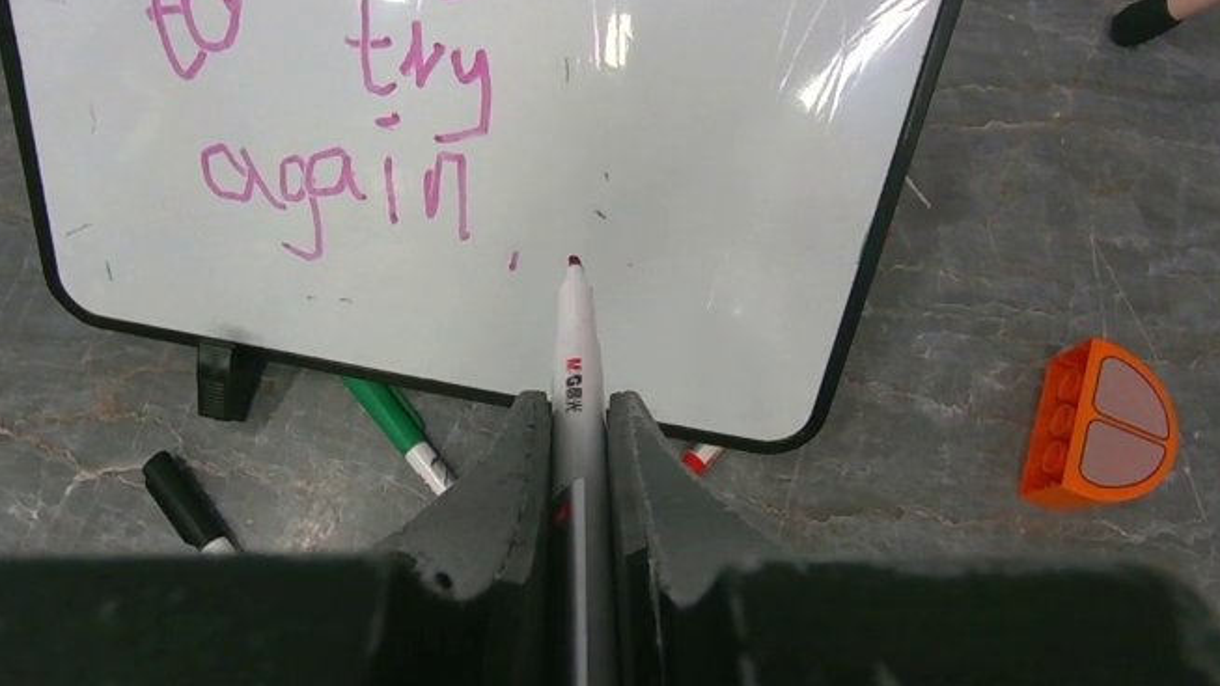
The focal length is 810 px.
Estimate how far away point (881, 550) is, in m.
0.312
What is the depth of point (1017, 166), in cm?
37.4
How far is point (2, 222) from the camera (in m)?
0.348
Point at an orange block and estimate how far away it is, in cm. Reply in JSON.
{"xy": [1105, 435], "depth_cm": 29.8}
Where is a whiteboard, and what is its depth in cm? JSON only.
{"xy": [390, 81], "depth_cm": 25.2}
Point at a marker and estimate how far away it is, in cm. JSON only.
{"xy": [385, 405], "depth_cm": 31.5}
